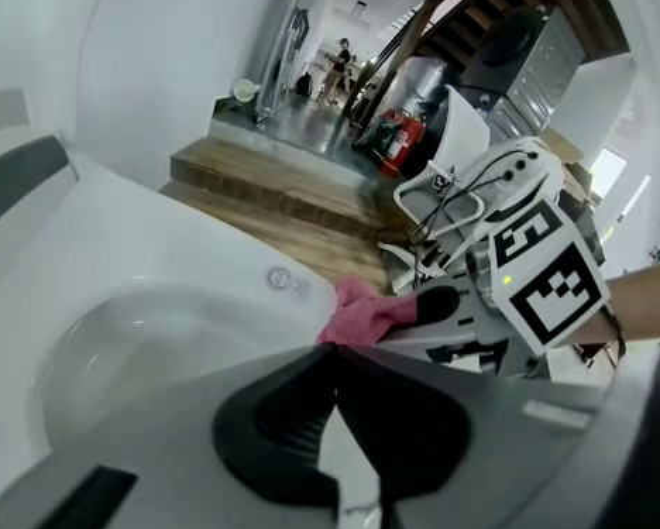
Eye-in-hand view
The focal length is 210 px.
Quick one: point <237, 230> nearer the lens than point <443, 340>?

nope

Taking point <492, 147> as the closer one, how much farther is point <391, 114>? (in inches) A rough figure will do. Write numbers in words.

thirty-four inches

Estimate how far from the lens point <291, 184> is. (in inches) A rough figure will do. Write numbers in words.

thirty-seven inches

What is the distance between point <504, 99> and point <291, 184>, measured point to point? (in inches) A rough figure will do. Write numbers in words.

fifty-six inches

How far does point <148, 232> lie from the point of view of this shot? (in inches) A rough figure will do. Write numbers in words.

seven inches

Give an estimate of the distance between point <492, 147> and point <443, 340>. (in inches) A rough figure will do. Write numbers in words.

twenty-nine inches

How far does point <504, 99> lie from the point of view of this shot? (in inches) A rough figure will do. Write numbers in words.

thirty-four inches

